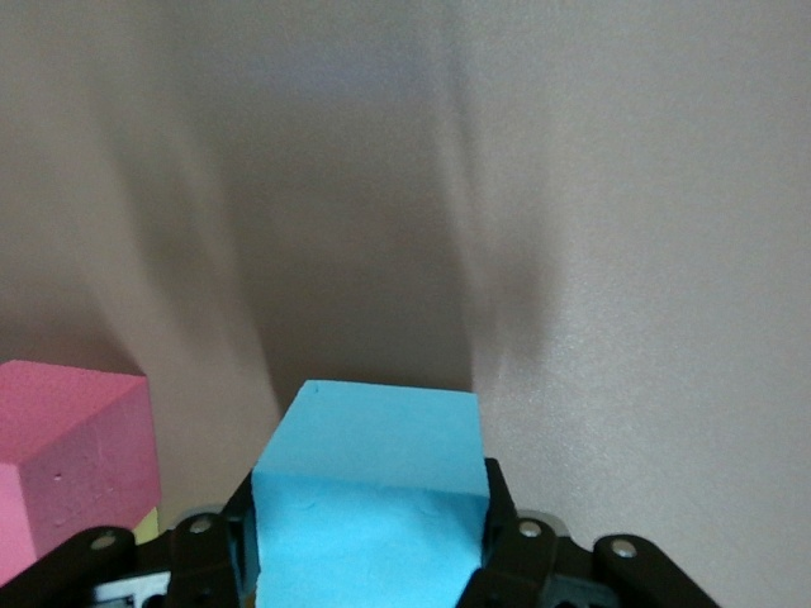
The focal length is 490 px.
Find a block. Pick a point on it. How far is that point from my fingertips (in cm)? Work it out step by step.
Where the fingertips would meet: pixel (378, 495), depth ≈ 16.4 cm
Block: pixel (373, 494), depth ≈ 12.1 cm
Ahead = object depth - fingertip depth = 12.1 - 16.4 = -4.3 cm
Right of the fingertips ≈ 0.1 cm
Down from the fingertips ≈ -1.7 cm
Straight-line distance = √(ahead² + right² + down²) = √((-4.3)² + 0.1² + (-1.7)²) = 4.6 cm
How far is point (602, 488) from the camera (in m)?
0.184
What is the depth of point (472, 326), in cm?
17.2
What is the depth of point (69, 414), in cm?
16.6
